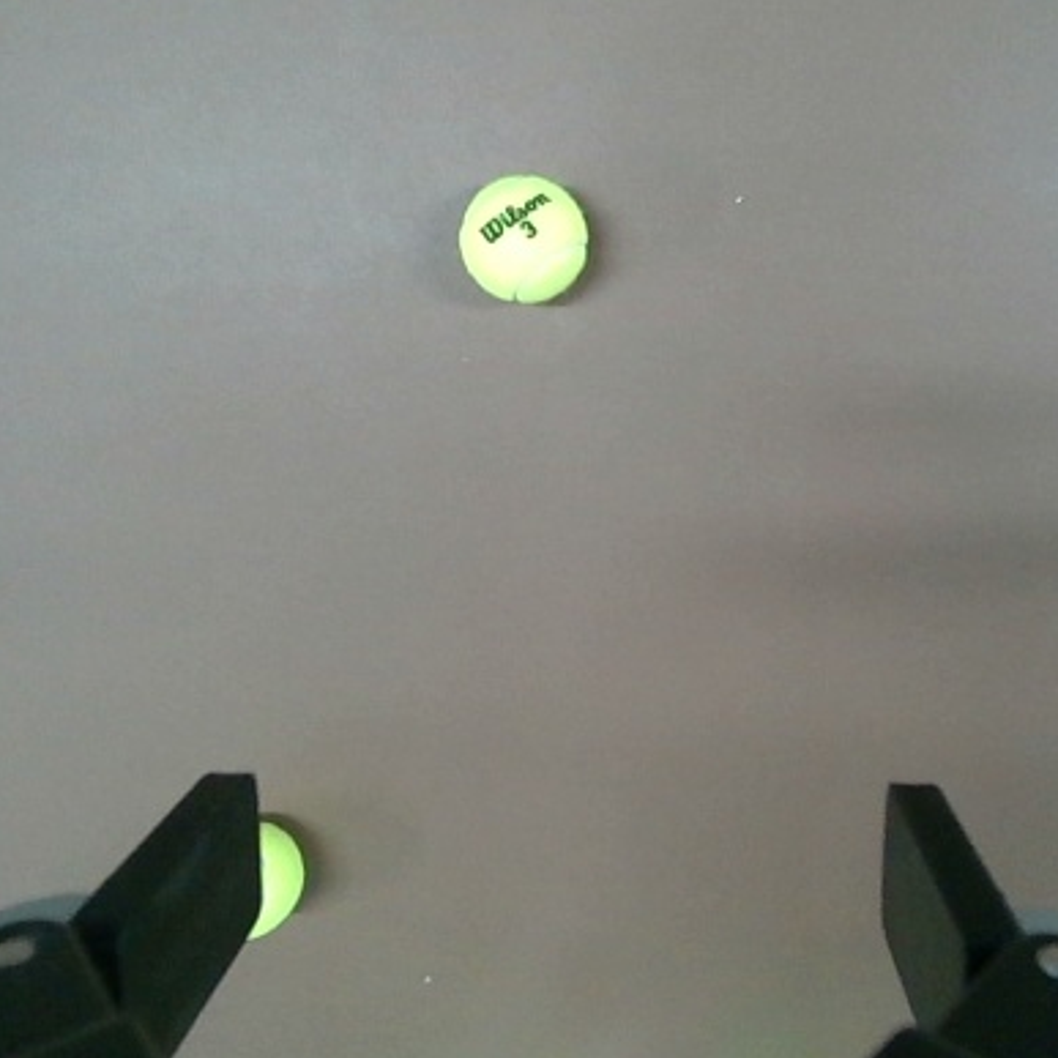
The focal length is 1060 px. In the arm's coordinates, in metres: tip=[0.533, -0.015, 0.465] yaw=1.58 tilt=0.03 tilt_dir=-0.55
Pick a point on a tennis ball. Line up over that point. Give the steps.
Tennis ball: pixel (526, 231)
Where the gripper would land: (635, 458)
Gap right in the image ≈ -0.052 m
Gap up in the image ≈ 0.128 m
Image right, in the arm's axes = (cos(yaw), sin(yaw)) = (cos(1.58), sin(1.58)) = (-0.009, 1.000)
Image up, in the arm's axes = (-sin(yaw), cos(yaw)) = (-1.000, -0.009)
Move = gap right × image right + gap up × image up = -0.052 × (-0.009, 1.000) + 0.128 × (-1.000, -0.009) = (-0.128, -0.053) m
Target = tip + move = (0.533, -0.015) + (-0.128, -0.053) = (0.405, -0.068) m
Distance to move = √((-0.128)² + (-0.053)²) = 0.139 m
Lined up before moving (within 0.02 m)? 0.139 ≥ 0.02, so no
